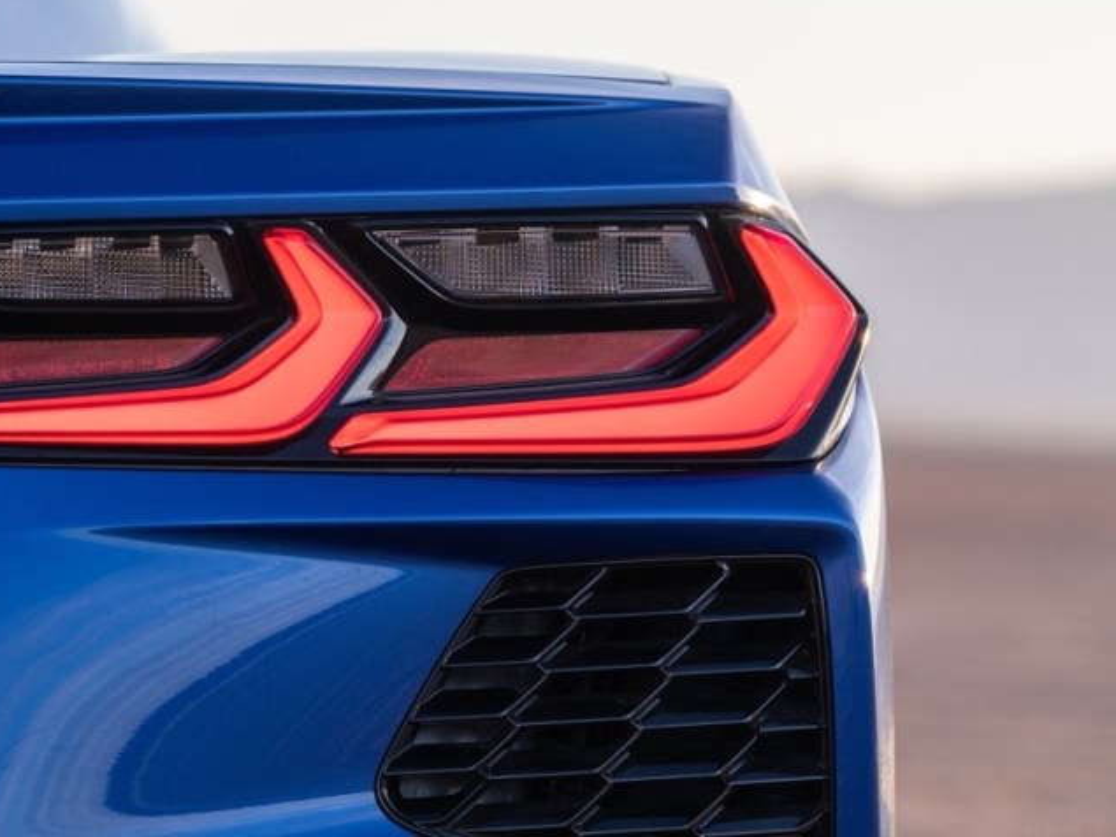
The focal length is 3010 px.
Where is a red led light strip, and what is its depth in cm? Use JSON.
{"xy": [658, 415], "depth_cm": 143.4}
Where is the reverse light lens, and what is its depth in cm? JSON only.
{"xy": [554, 261], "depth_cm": 143.1}
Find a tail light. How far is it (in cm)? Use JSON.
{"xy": [371, 342], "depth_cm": 143.2}
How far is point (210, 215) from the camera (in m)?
1.416
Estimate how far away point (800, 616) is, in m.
1.456
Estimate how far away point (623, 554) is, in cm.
143.3
